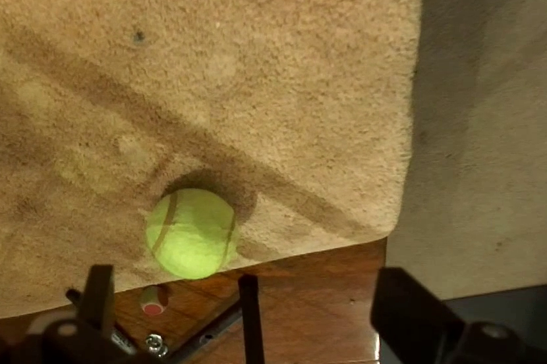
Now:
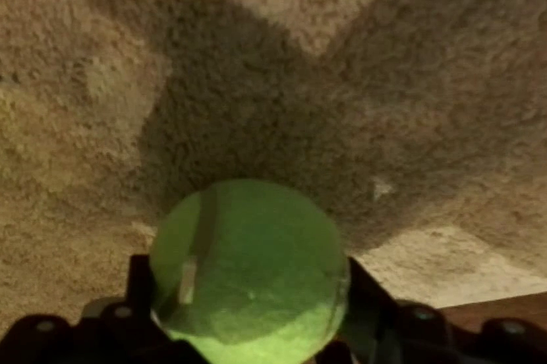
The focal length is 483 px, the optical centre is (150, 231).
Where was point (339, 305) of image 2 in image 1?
[230, 242]
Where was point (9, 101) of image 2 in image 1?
[82, 153]
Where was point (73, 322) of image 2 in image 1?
[105, 263]
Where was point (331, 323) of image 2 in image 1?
[227, 250]
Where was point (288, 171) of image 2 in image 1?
[212, 185]
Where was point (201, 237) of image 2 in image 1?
[169, 216]
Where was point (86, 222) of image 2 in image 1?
[115, 208]
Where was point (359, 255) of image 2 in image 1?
[251, 226]
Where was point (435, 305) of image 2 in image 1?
[295, 252]
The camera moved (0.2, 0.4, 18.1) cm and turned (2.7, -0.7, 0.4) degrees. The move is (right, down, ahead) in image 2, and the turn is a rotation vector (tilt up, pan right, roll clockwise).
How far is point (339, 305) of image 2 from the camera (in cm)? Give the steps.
Match in image 1: (230, 242)
Lens distortion: small
Corrected for the turn = (230, 242) rotated by (-2.7, 0.7, -0.4) degrees = (236, 264)
Disparity in x = 236 − 339 = -103 px
Pixels from centre = 236 − 150 = 86 px
Depth = (focal length × move right − pixels from centre × move ahead) ÷ disparity = (483 × 0.2 − 86 × 18.1) ÷ (-103) = (96.6 − 1556.6) ÷ (-103) = -1460 ÷ (-103) = 14.2 cm
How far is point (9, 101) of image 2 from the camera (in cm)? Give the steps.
Match in image 1: (82, 153)
Lens distortion: small
Corrected for the turn = (82, 153) rotated by (-2.7, 0.7, -0.4) degrees = (88, 177)
Disparity in x = 88 − 9 = 79 px
Pixels from centre = 88 − 150 = -62 px
Depth = (focal length × move right − pixels from centre × move ahead) ÷ disparity = (483 × 0.2 − (-62) × 18.1) ÷ 79 = (96.6 − (-1122.2)) ÷ 79 = 1218.8 ÷ 79 = 15.4 cm
